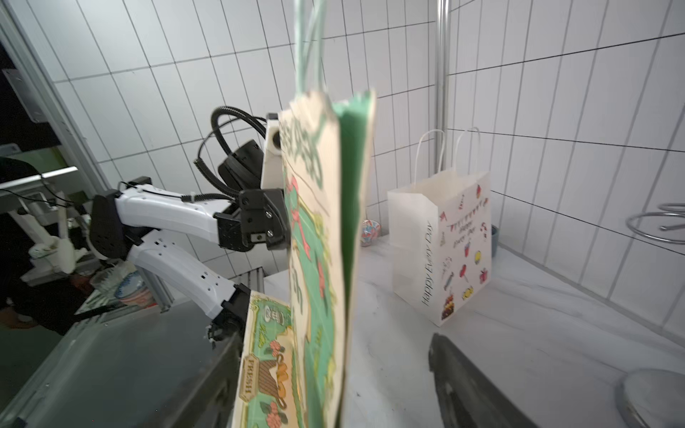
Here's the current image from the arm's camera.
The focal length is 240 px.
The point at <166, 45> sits 54.4 cm from the camera.
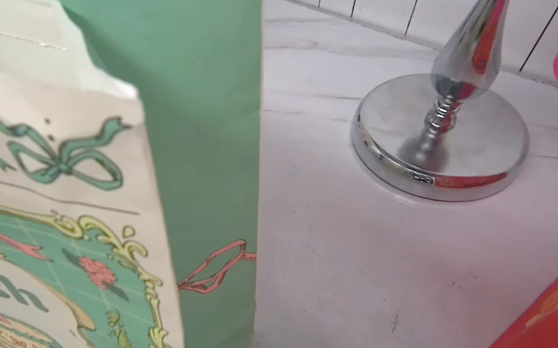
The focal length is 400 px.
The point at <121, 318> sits 12.4 cm from the camera.
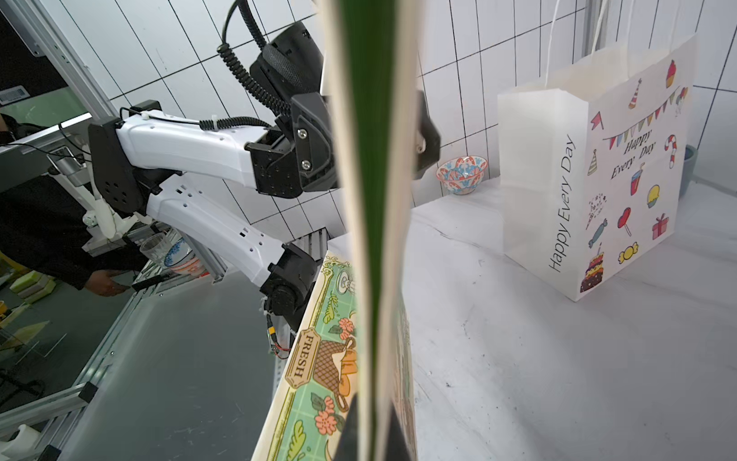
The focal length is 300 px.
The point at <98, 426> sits 53.0 cm from the camera.
